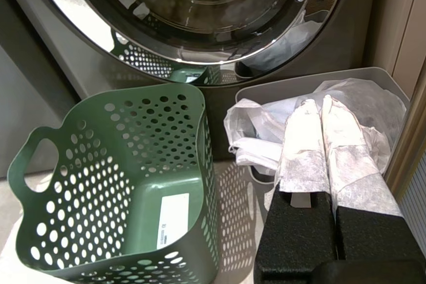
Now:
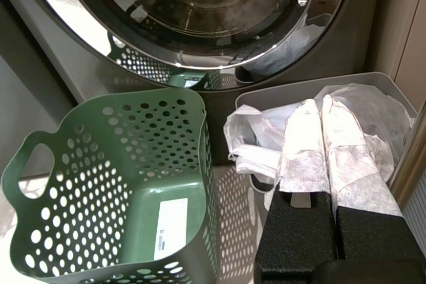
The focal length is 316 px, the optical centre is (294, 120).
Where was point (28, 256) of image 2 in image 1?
[33, 249]
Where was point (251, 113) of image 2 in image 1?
[250, 106]
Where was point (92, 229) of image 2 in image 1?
[96, 223]
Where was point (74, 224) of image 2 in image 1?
[78, 217]
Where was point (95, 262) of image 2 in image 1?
[99, 256]
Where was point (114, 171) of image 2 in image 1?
[116, 167]
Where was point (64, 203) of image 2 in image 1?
[69, 197]
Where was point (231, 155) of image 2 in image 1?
[231, 147]
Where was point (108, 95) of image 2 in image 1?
[111, 91]
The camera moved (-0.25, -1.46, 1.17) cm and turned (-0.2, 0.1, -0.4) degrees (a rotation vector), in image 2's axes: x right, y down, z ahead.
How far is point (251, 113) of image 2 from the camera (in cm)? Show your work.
Match in image 1: (250, 106)
Lens distortion: small
Without the rotation = (250, 106) rotated by (0.2, -0.1, 0.4) degrees = (250, 105)
Parallax in y = 105 - 113 = -8 px, too small to triangulate
Depth by eye: about 56.6 cm
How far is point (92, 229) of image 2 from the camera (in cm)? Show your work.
Match in image 1: (96, 223)
Lens distortion: small
Without the rotation = (96, 223) rotated by (0.2, -0.1, 0.4) degrees = (95, 221)
Parallax in y = 221 - 229 = -8 px, too small to triangulate
Depth by eye: about 65.1 cm
